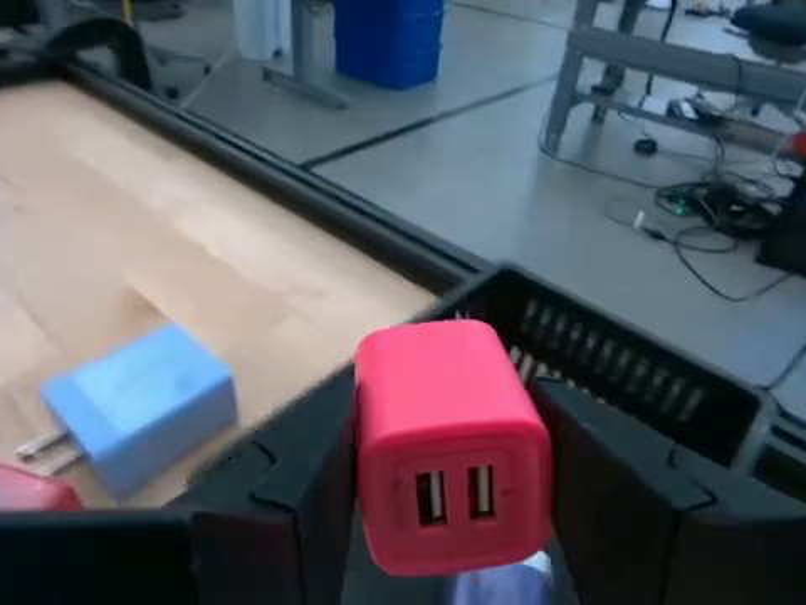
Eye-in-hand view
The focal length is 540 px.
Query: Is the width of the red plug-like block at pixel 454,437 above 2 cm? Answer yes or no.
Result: Yes.
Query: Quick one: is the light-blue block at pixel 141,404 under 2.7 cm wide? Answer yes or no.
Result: No.
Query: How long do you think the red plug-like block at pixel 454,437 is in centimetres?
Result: 4.7 cm.
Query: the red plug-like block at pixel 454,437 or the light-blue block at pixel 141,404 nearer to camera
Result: The red plug-like block.
